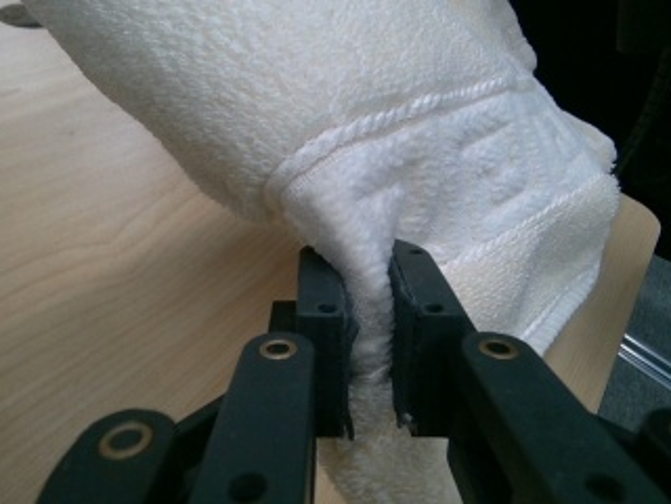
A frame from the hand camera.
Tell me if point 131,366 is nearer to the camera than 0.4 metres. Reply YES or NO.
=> YES
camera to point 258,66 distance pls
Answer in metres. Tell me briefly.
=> About 0.088 metres from the camera.
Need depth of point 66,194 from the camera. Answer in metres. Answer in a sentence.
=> That's 0.257 metres.
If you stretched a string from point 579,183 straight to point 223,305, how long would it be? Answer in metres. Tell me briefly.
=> Estimated: 0.168 metres.
